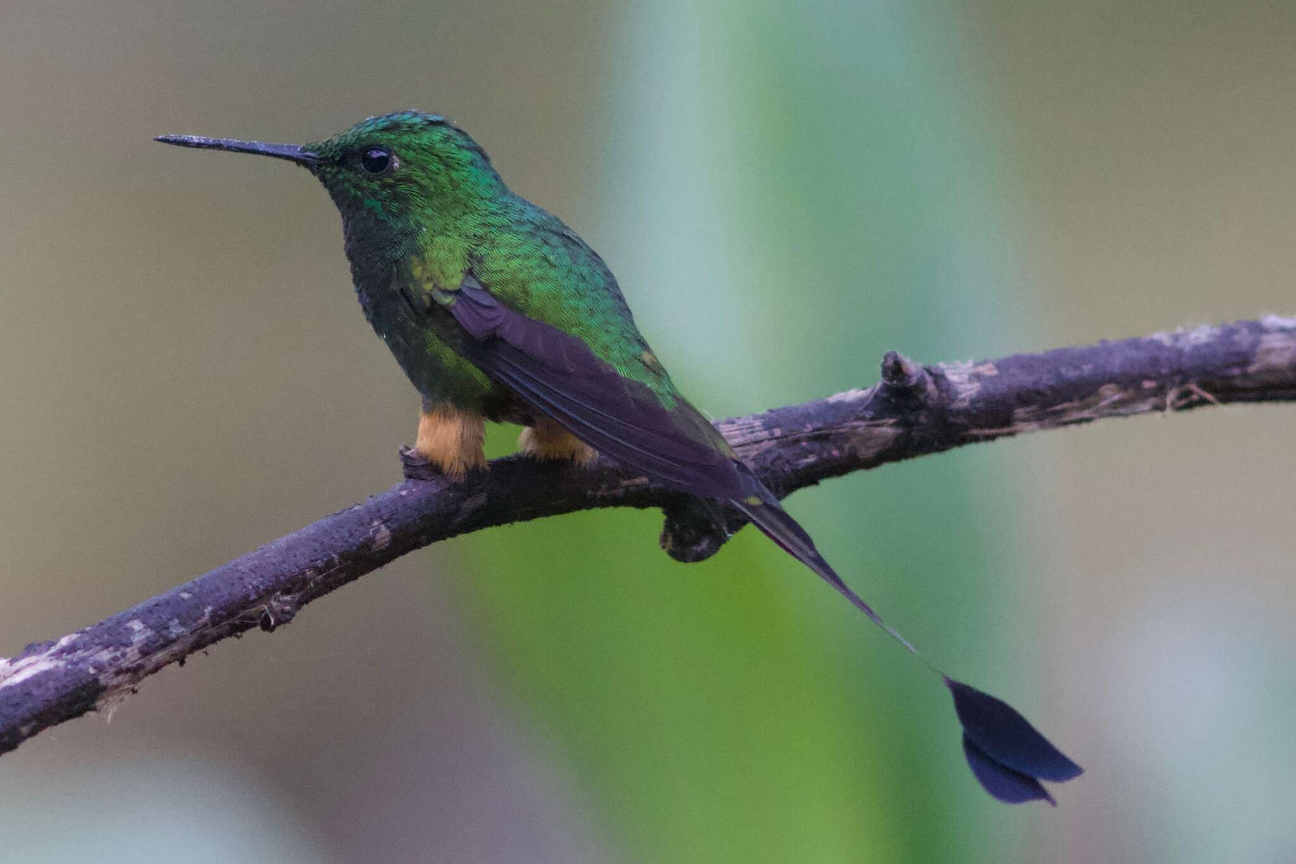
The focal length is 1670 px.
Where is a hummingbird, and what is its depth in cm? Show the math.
Position in the image: (557, 356)
Edges: (162, 136), (1050, 797)
Size in pixels = sqrt((1050 - 162)^2 + (797 - 136)^2) = 1107 px
True size: about 10.3 cm
Depth = focal length * true size / size in pixels = 1670 * 10.3 / 1107 = 15.5 cm
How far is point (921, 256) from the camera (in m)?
0.181
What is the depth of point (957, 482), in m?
0.175
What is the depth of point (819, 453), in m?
0.160
